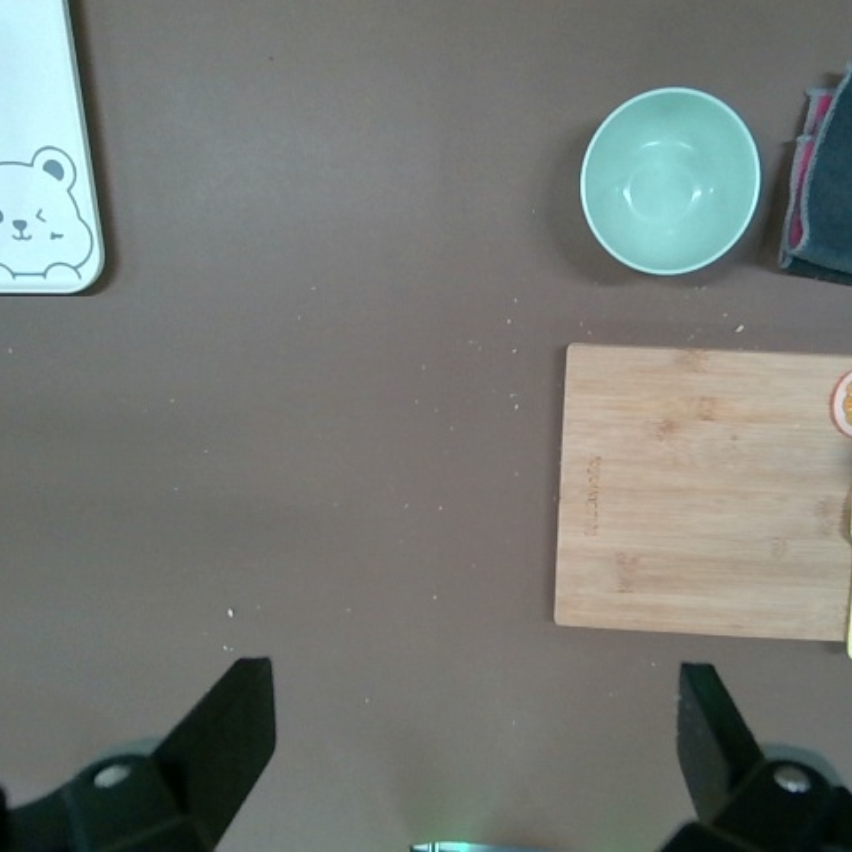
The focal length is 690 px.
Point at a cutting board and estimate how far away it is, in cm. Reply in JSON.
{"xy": [755, 489], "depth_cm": 54.1}
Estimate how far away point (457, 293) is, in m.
0.54
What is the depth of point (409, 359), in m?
0.55
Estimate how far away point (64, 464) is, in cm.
59.1
